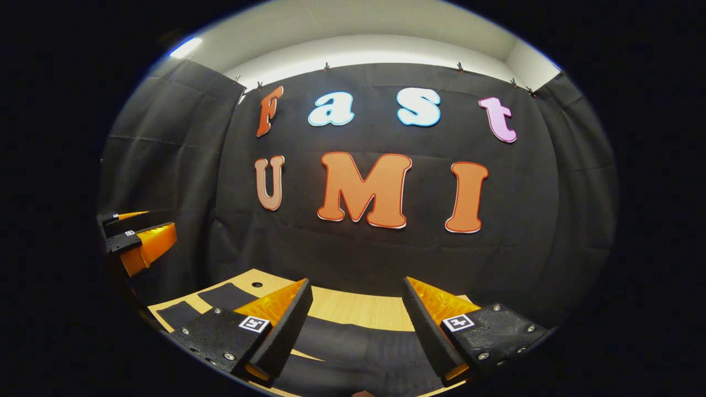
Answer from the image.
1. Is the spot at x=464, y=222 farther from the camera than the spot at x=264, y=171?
no
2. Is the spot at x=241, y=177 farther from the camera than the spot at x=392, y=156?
yes
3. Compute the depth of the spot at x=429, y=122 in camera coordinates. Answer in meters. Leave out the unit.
0.598
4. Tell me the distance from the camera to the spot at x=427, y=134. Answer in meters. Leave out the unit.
0.615
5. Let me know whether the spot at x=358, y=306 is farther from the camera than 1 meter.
no
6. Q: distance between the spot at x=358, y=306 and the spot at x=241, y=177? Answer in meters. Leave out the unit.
0.945
